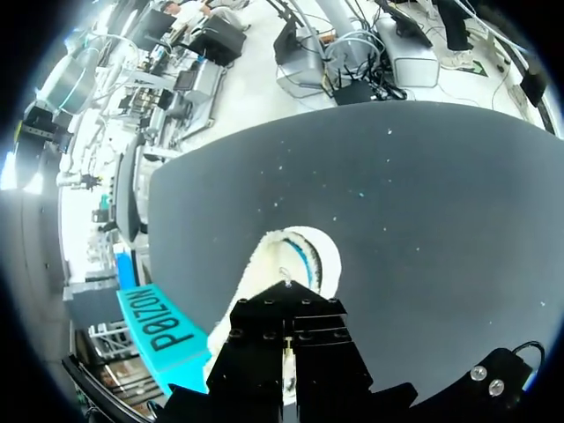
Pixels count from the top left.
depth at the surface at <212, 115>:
149.0 centimetres
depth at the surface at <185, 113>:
161.9 centimetres
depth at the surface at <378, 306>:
15.2 centimetres
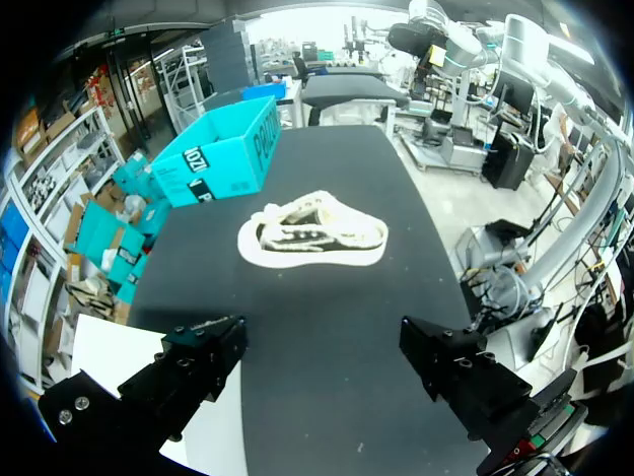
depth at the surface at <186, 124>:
287.3 centimetres
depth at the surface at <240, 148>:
41.3 centimetres
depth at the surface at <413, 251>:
37.1 centimetres
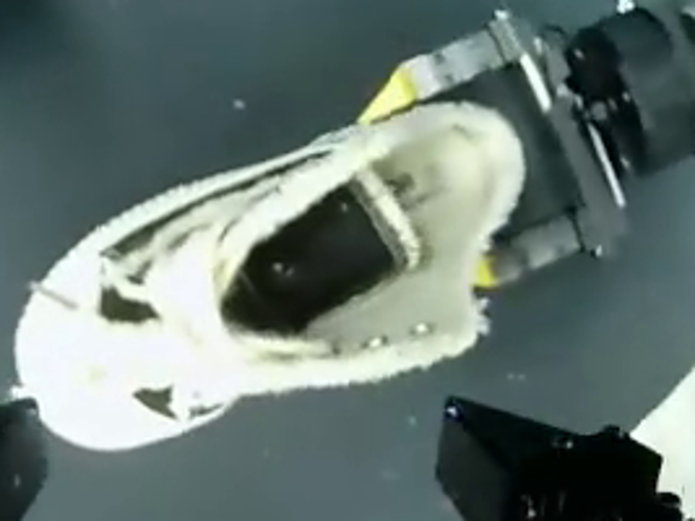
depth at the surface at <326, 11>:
30.1 centimetres
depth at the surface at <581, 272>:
36.9 centimetres
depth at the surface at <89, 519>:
23.9 centimetres
